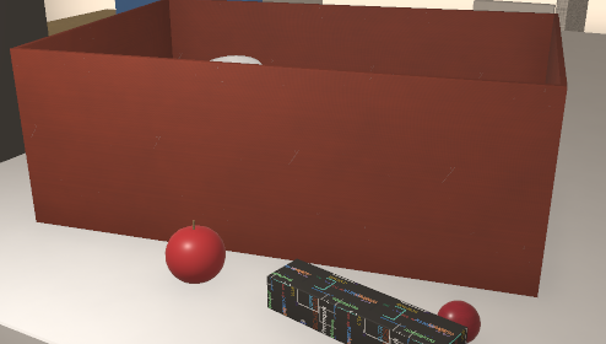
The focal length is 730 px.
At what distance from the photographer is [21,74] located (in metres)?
0.83

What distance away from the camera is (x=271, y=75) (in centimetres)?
74.3

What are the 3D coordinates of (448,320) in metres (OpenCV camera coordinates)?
(0.127, 0.129, 0.640)

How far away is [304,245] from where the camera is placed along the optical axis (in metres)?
0.80

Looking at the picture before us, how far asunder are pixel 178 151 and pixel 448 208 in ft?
0.98

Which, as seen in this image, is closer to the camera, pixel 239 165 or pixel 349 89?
pixel 349 89

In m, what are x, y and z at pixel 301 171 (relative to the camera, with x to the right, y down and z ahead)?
(-0.002, -0.001, 0.773)

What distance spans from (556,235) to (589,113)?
0.53 m

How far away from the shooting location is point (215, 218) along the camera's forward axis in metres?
0.83

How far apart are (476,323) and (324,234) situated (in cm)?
20.3

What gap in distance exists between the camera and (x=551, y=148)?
0.69 meters

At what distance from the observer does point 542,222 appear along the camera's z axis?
71.7cm

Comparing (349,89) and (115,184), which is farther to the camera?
(115,184)

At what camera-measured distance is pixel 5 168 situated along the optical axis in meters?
1.07

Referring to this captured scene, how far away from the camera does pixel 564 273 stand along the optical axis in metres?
0.79

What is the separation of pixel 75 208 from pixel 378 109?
400 mm
